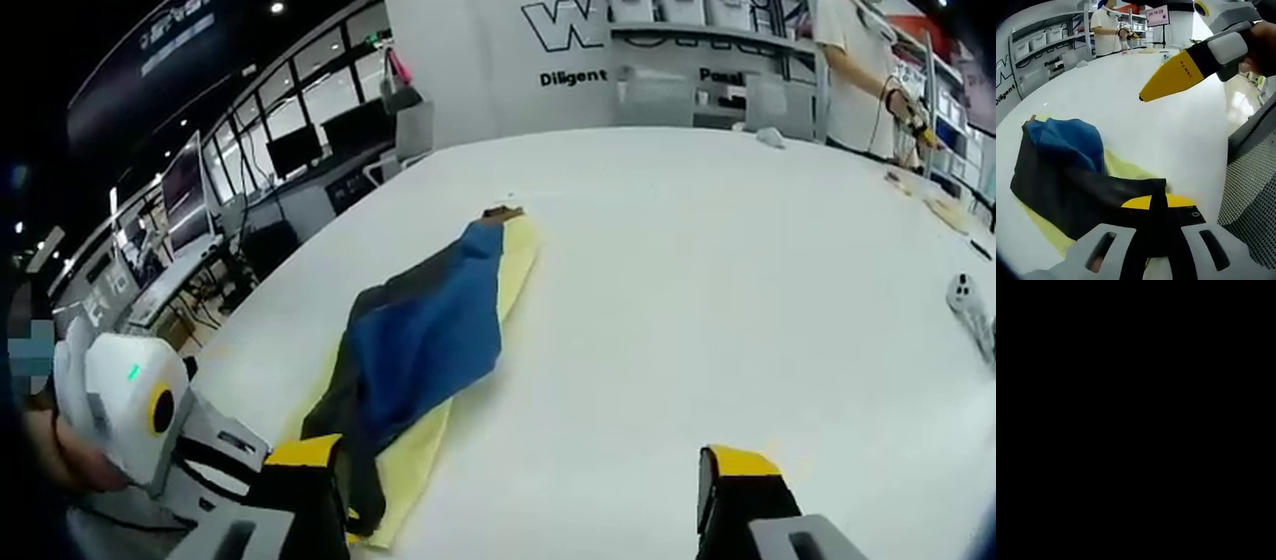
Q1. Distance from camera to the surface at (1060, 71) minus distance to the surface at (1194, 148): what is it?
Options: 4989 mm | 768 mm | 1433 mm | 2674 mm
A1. 1433 mm

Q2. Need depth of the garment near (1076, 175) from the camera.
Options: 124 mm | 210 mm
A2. 124 mm

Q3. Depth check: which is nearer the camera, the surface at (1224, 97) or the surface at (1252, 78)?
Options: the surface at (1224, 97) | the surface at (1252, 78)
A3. the surface at (1224, 97)

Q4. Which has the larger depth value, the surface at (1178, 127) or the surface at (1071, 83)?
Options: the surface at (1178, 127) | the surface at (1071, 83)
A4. the surface at (1071, 83)

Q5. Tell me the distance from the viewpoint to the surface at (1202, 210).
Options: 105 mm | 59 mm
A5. 105 mm

